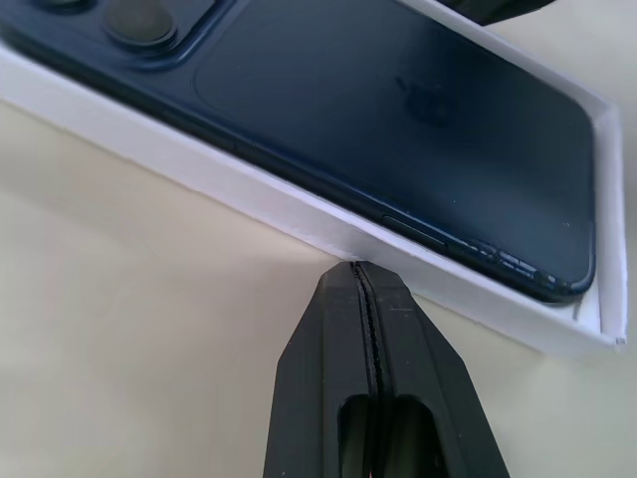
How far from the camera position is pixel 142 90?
0.267 feet

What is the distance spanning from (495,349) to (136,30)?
0.121 metres

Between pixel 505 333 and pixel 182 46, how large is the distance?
110 millimetres

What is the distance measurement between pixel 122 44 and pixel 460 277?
0.301 ft

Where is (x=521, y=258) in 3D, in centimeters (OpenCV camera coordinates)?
(4.8, 0.4, 9.3)

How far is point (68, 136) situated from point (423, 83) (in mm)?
97

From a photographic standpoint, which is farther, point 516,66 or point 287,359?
point 516,66

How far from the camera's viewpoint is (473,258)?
90 millimetres

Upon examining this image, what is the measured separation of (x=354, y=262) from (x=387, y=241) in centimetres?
1.1

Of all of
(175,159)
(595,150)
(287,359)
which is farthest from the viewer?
(595,150)

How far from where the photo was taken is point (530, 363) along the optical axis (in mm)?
110

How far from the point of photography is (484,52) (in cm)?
13.4

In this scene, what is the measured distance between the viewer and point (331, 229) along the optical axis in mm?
92

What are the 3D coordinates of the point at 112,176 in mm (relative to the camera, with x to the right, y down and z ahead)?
(-52, -16, 97)

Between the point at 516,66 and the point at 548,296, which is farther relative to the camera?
the point at 516,66

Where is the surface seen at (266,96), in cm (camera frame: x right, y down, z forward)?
(-1.2, -3.3, 9.0)

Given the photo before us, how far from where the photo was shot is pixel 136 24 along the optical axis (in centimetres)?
8.8

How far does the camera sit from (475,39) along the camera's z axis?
0.137m

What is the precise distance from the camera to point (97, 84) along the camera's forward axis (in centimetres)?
8.2

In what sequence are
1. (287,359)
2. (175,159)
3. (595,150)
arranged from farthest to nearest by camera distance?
(595,150), (175,159), (287,359)

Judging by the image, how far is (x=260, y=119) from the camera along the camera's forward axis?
0.087 metres

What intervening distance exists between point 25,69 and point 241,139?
4.8 cm
